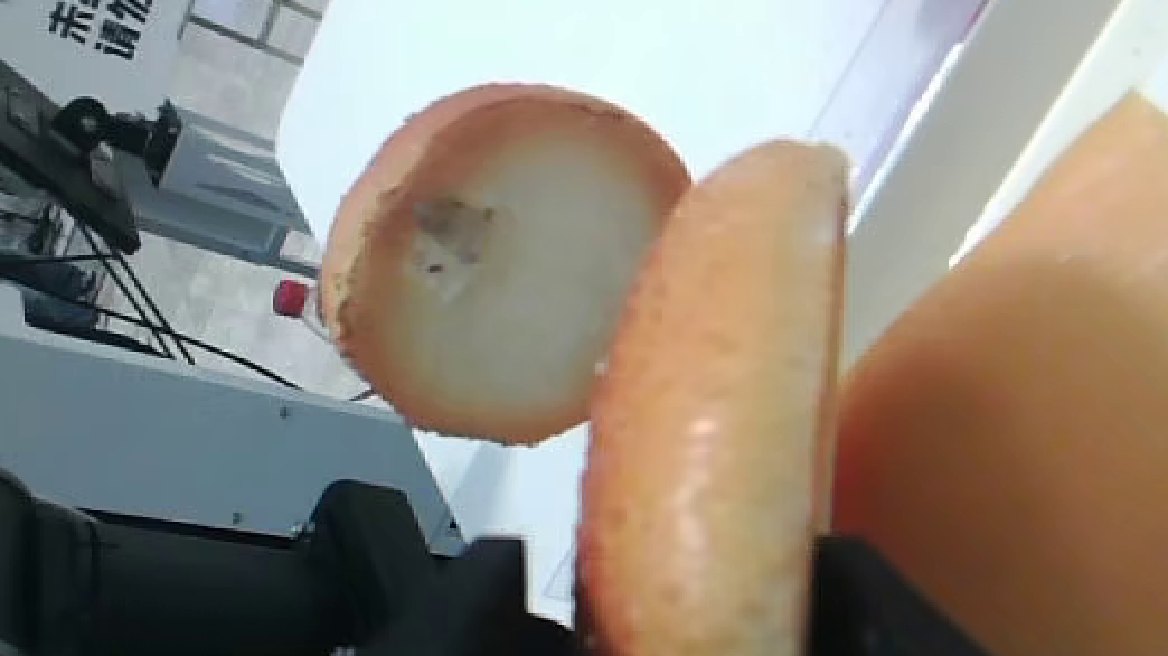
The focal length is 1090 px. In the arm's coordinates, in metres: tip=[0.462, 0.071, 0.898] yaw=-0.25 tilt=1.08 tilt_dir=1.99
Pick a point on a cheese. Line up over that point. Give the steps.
Cheese: pixel (1110, 486)
Going straight down, the gripper lands at: (951, 654)
Offset right in the picture ≈ 0.027 m
Offset up in the picture ≈ 0.018 m
Picture right, in the arm's axes = (cos(yaw), sin(yaw)) = (cos(-0.25), sin(-0.25)) = (0.969, -0.247)
Picture up, in the arm's axes = (-sin(yaw), cos(yaw)) = (0.247, 0.969)
Move = offset right × picture right + offset up × picture up = 0.027 × (0.969, -0.247) + 0.018 × (0.247, 0.969) = (0.031, 0.011) m
Goal = tip + move = (0.462, 0.071) + (0.031, 0.011) = (0.493, 0.082) m
Distance to move = √(0.031² + 0.011²) = 0.033 m
Lined up already (within 0.02 m)? 0.033 ≥ 0.02, so no
